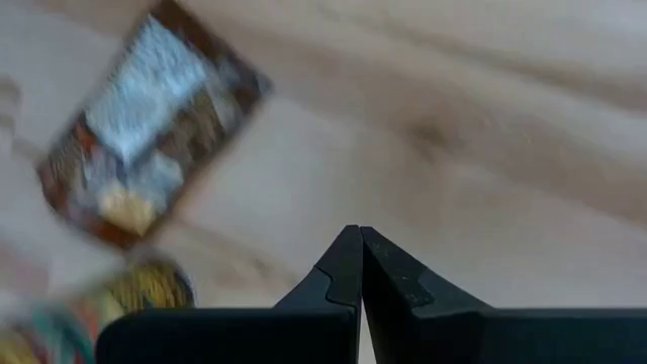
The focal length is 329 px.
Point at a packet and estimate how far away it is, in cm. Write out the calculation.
Location: (152, 132)
Edge pixels: (68, 220), (220, 39)
Span in the image = √((220 − 68)² + (220 − 39)²) = 236 px
True span ≈ 13.5 cm
Distance = focal length × true span ÷ span in the image = 329 × 13.5 ÷ 236 = 18.8 cm
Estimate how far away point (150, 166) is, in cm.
18.5
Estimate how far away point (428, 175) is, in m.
0.159
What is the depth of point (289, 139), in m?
0.169
